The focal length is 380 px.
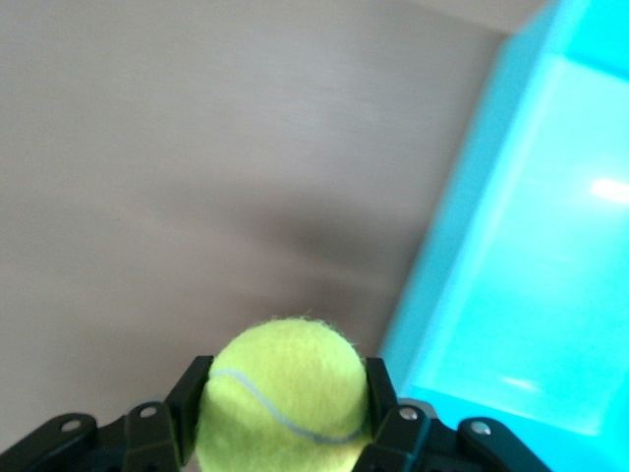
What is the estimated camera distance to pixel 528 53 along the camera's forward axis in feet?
0.740

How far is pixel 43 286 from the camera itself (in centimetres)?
33.1

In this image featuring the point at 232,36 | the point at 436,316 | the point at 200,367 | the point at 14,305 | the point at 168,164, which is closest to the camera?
the point at 200,367

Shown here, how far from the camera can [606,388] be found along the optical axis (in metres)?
0.346

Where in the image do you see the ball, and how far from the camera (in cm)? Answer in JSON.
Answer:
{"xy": [284, 387], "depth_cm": 12.5}

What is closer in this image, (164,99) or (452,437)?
(452,437)

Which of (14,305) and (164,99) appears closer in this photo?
(164,99)

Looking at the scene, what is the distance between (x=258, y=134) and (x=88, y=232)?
16.8 cm

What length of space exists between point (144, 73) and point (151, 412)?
0.880ft

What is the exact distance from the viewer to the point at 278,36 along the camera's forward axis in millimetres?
288

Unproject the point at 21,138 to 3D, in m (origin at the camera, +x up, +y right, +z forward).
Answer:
(0.080, -0.239, 0.305)

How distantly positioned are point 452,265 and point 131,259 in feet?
0.855

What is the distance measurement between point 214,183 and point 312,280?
115mm

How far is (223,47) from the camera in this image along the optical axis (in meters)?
0.290

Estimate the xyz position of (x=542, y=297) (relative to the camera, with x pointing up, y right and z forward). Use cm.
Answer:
(-5.2, 19.7, 33.0)

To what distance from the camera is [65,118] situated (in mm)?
301

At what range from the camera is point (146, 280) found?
33.0cm

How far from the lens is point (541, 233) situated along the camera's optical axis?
318mm
